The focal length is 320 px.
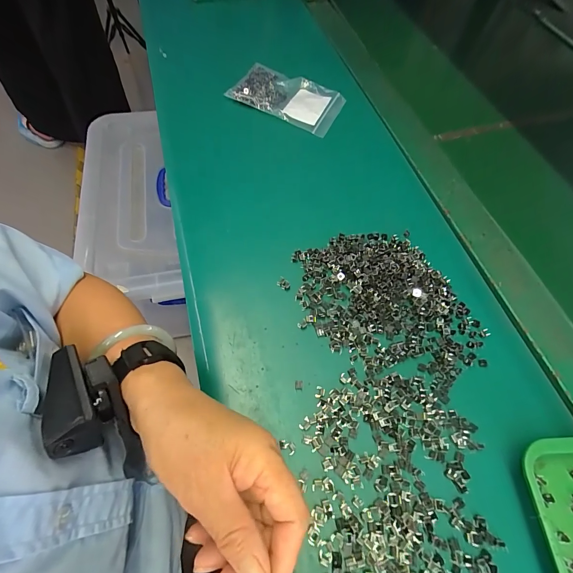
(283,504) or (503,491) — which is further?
(503,491)

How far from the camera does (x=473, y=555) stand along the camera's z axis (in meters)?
0.225

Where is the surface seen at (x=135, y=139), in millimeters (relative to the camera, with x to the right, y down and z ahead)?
(-457, -443, 976)

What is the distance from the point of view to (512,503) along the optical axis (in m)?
0.239

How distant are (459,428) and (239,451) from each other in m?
0.190

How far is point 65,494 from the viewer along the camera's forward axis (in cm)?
19.3

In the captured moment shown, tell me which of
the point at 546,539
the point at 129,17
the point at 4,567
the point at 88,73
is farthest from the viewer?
the point at 129,17

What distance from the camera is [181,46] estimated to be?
68.3 cm

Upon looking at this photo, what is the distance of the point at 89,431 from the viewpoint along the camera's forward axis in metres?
0.198

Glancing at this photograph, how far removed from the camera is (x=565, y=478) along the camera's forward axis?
0.250 meters

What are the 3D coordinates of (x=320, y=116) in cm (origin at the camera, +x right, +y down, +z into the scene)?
(4.8, -23.5, 44.7)

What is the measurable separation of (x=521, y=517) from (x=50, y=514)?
309 mm

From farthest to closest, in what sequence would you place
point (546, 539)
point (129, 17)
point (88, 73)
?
point (129, 17), point (88, 73), point (546, 539)

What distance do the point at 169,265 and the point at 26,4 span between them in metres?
0.951

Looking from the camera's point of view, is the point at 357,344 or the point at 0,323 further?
the point at 357,344

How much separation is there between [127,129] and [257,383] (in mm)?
1000

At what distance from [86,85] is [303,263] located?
1.263 metres

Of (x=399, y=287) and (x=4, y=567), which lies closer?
(x=4, y=567)

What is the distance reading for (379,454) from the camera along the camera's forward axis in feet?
0.829

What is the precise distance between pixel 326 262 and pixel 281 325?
82 mm

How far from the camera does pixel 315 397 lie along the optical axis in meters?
0.270

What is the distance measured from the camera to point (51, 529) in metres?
0.183

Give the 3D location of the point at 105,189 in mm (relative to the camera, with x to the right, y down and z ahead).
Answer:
(-500, -267, 892)
